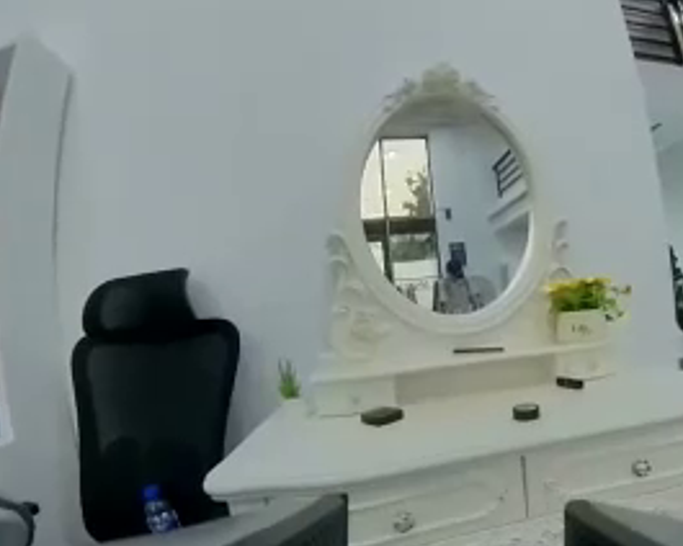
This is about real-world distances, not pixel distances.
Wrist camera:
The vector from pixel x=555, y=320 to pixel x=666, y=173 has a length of three hundred seventy-five centimetres.
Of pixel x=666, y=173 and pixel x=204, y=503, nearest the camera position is pixel x=204, y=503.
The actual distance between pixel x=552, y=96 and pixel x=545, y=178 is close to twenty-seven centimetres.
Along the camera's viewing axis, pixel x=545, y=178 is ninety-three centimetres out.
